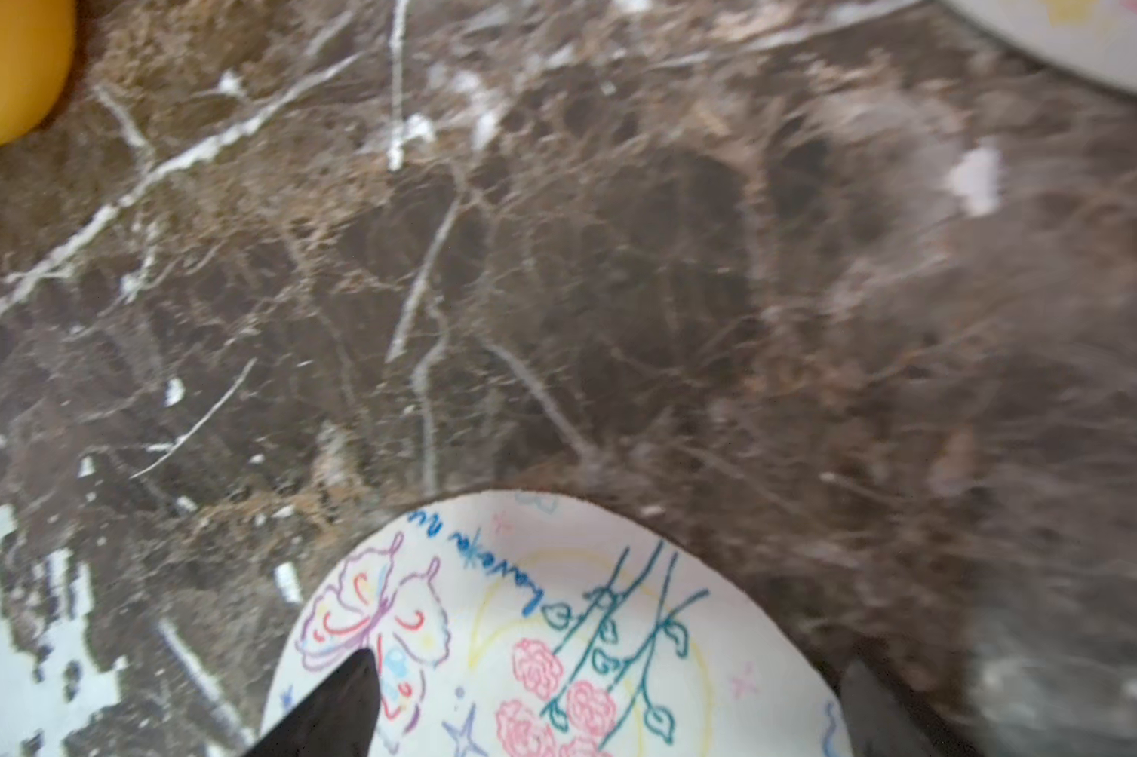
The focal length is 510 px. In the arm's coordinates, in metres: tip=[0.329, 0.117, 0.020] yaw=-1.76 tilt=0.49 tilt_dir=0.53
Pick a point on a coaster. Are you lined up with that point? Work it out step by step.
Coaster: at (583, 663)
Spot straight below the gripper: (652, 583)
Gap right in the picture ≈ -0.014 m
Gap up in the picture ≈ -0.020 m
Picture right, in the arm's axes = (cos(yaw), sin(yaw)) = (cos(-1.76), sin(-1.76)) = (-0.188, -0.982)
Picture up, in the arm's axes = (-sin(yaw), cos(yaw)) = (0.982, -0.188)
Move = gap right × picture right + gap up × picture up = -0.014 × (-0.188, -0.982) + (-0.020) × (0.982, -0.188) = (-0.017, 0.018) m
New position = tip + move = (0.329, 0.117) + (-0.017, 0.018) = (0.312, 0.135) m
Length of the move = √((-0.017)² + 0.018²) = 0.025 m
Lined up (within 0.02 m)? 0.025 ≥ 0.02, so no
